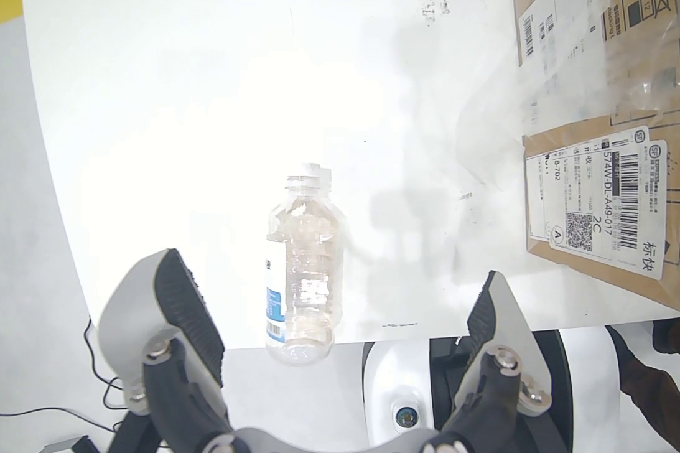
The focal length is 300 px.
Would tapping the cardboard box @ (x=646, y=40) from the left move it closer to the middle of the image?
=> no
To tow the cardboard box @ (x=646, y=40) closer to the centre of the photo, which side of it should the rope be tied to, right or left?
=> left
